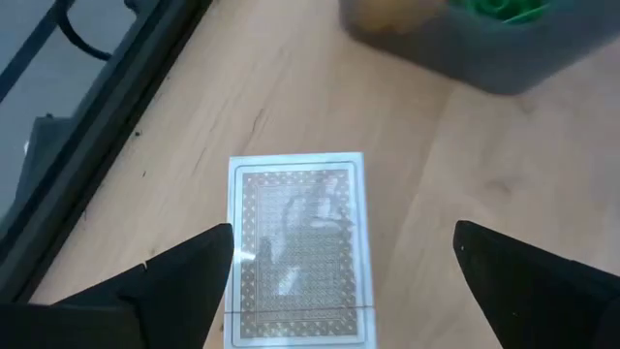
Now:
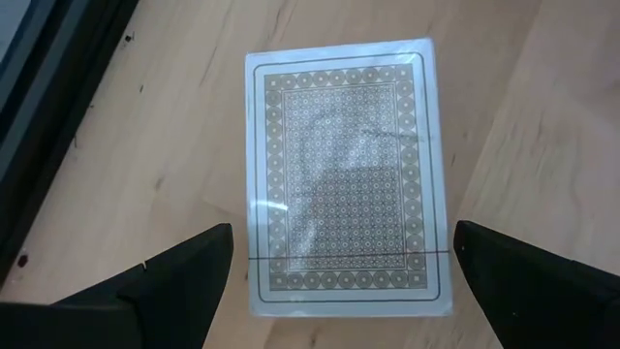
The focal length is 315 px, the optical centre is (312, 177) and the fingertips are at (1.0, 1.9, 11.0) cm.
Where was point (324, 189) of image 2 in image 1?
[283, 259]
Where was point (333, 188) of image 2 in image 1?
[290, 259]
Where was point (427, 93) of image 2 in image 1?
[358, 191]
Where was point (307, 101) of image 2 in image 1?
[273, 193]
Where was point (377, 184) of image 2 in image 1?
[322, 256]
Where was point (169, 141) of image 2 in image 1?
[164, 216]
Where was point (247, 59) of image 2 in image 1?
[230, 161]
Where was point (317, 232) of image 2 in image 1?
[277, 292]
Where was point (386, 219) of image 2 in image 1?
[327, 282]
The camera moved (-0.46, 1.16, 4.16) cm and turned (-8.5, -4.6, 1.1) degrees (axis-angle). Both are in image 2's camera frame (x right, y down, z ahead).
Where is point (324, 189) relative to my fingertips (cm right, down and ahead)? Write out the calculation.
Same point in image 1: (283, 259)
Lens distortion: small
Corrected for the turn = (283, 259) rotated by (8.5, 4.6, -1.1) degrees = (310, 211)
Shift in y = 211 - 189 = 22 px
Pixels from centre = 211 - 177 = 34 px
Depth = (focal length * move down - pixels from centre * move ahead) / shift = (315 * 1.16 - 34 * 4.16) / 22 = (365.4 - 141.44) / 22 = 223.96 / 22 = 10.2 cm
Right of the camera = (x - centre x) * depth / focal length = (324 - 312) * 10.2 / 315 = 0.4 cm
Down from the camera = (y - centre y) * depth / focal length = (189 - 177) * 10.2 / 315 = 0.4 cm
Offset = (right, down, depth) - fingertips = (0.4, 0.4, 10.2) - (1.0, 1.9, 11.0) = (-0.6, -1.5, -0.8) cm
Between the fingers? maybe
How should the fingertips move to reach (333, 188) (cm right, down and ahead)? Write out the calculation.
Same point in image 1: (290, 259)
Lens distortion: small
Corrected for the turn = (290, 259) rotated by (8.5, 4.6, -1.1) degrees = (317, 211)
Shift in y = 211 - 188 = 23 px
Pixels from centre = 211 - 177 = 34 px
Depth = (focal length * move down - pixels from centre * move ahead) / shift = (315 * 1.16 - 34 * 4.16) / 23 = (365.4 - 141.44) / 23 = 223.96 / 23 = 9.7 cm
Right of the camera = (x - centre x) * depth / focal length = (333 - 312) * 9.7 / 315 = 0.6 cm
Down from the camera = (y - centre y) * depth / focal length = (188 - 177) * 9.7 / 315 = 0.3 cm
Offset = (right, down, depth) - fingertips = (0.6, 0.3, 9.7) - (1.0, 1.9, 11.0) = (-0.4, -1.6, -1.3) cm
Between the fingers? no
